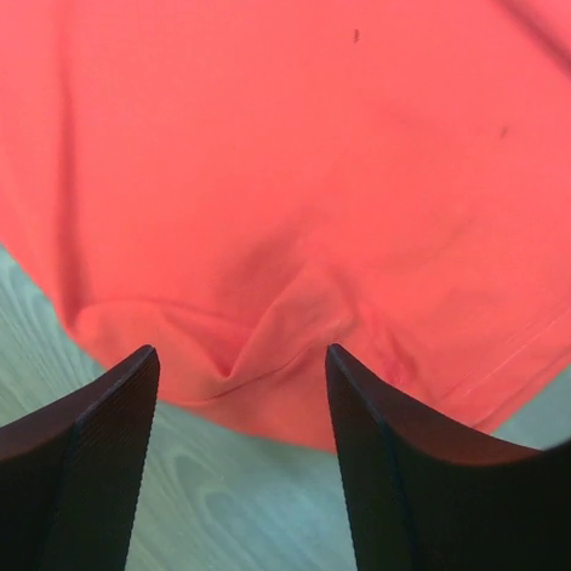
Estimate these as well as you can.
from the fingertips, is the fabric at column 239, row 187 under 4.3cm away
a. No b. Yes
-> a
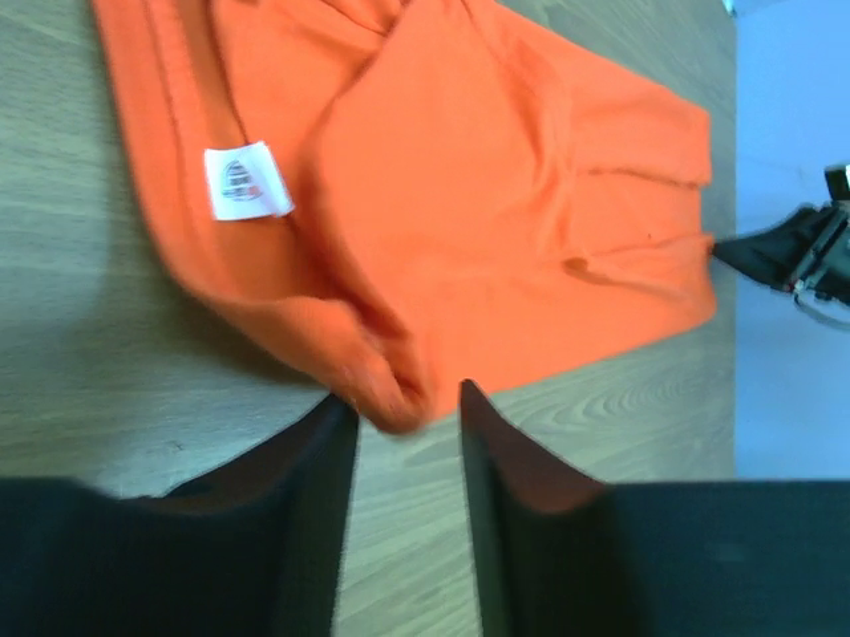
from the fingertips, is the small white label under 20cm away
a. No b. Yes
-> b
